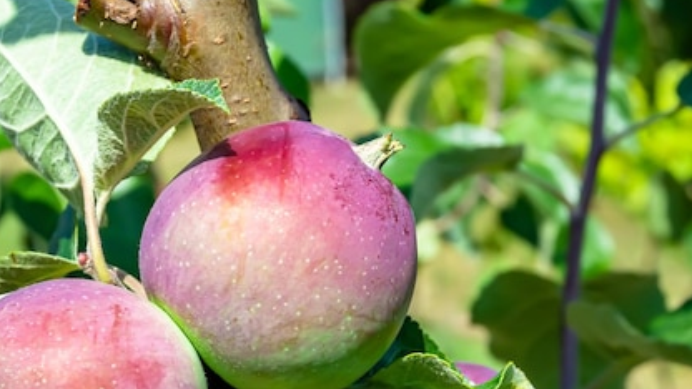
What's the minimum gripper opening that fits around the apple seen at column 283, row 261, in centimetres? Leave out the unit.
6.4
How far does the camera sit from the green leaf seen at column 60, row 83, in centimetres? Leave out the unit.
52.6
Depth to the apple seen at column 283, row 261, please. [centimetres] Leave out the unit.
45.4
